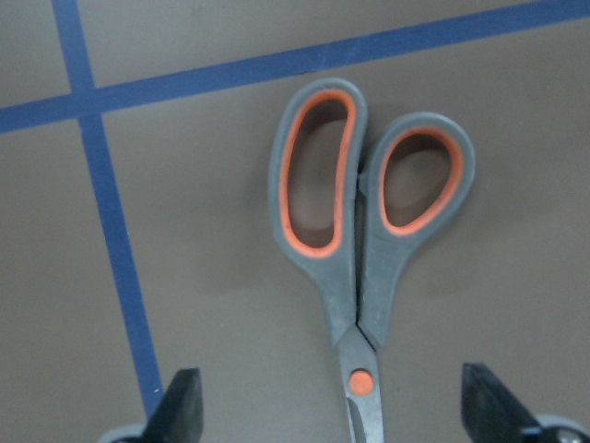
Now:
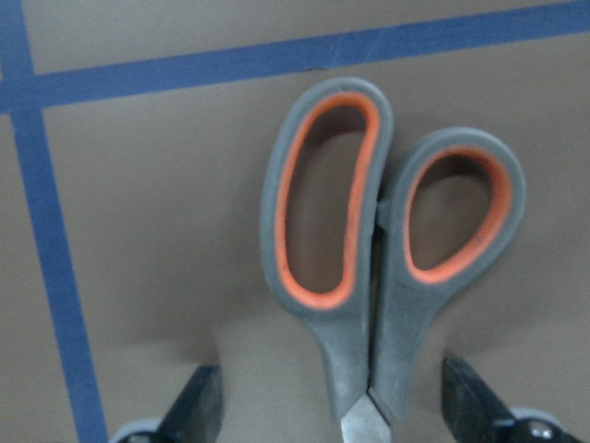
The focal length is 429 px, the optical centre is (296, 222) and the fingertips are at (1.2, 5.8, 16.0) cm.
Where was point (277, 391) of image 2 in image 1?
[286, 326]
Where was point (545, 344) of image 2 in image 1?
[501, 283]
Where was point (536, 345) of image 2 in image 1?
[494, 284]
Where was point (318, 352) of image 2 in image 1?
[316, 292]
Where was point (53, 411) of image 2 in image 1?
[115, 345]
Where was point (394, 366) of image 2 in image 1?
[375, 301]
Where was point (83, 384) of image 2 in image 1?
[137, 323]
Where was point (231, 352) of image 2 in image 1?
[249, 295]
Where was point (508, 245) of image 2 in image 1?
[462, 204]
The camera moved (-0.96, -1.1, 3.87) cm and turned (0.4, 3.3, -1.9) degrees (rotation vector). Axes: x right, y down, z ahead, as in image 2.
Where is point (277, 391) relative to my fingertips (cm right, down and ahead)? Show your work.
Same point in image 1: (286, 326)
Lens distortion: small
Corrected for the turn = (286, 326) rotated by (-0.4, -3.3, 1.9) degrees = (258, 329)
Disparity in y = 329 − 391 = -62 px
Pixels from centre = 329 − 222 = 107 px
Depth = (focal length × move down − pixels from centre × move ahead) / disparity = (429 × (-1.1) − 107 × 3.87) / (-62) = (-471.9 − 414.09) / (-62) = -885.99 / (-62) = 14.3 cm
Right of the camera = (x − centre x) × depth / focal length = (277 − 296) × 14.3 / 429 = -0.6 cm
Down from the camera = (y − centre y) × depth / focal length = (391 − 222) × 14.3 / 429 = 5.6 cm
Offset = (right, down, depth) − fingertips = (-0.6, 5.6, 14.3) − (1.2, 5.8, 16.0) = (-1.8, -0.2, -1.7) cm
Between the fingers? yes
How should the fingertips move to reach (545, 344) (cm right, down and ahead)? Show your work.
Same point in image 1: (501, 283)
Lens distortion: small
Corrected for the turn = (501, 283) rotated by (-0.4, -3.3, 1.9) degrees = (470, 291)
Disparity in x = 470 − 545 = -75 px
Pixels from centre = 470 − 296 = 174 px
Depth = (focal length × move right − pixels from centre × move ahead) / disparity = (429 × (-0.96) − 174 × 3.87) / (-75) = (-411.84 − 673.38) / (-75) = -1085.22 / (-75) = 14.5 cm
Right of the camera = (x − centre x) × depth / focal length = (545 − 296) × 14.5 / 429 = 8.4 cm
Down from the camera = (y − centre y) × depth / focal length = (344 − 222) × 14.5 / 429 = 4.1 cm
Offset = (right, down, depth) − fingertips = (8.4, 4.1, 14.5) − (1.2, 5.8, 16.0) = (7.2, -1.7, -1.5) cm
Between the fingers? no
